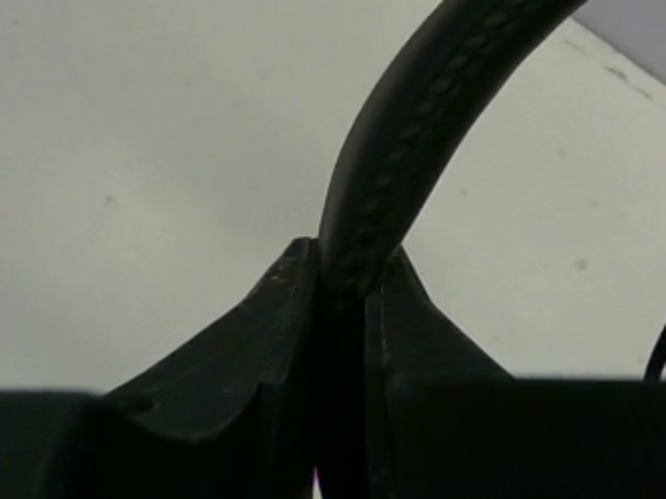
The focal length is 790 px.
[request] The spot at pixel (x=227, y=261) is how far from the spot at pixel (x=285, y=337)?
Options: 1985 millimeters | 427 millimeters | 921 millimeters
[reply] 427 millimeters
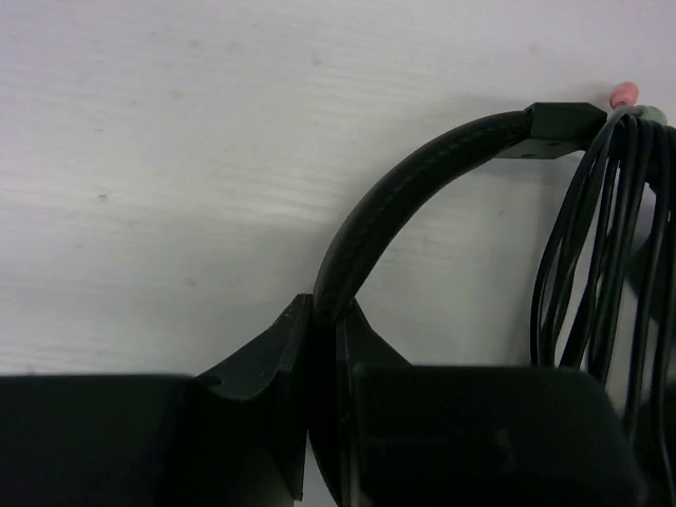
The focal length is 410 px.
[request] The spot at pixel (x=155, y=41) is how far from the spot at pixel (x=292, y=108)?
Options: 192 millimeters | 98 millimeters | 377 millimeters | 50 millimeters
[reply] 50 millimeters
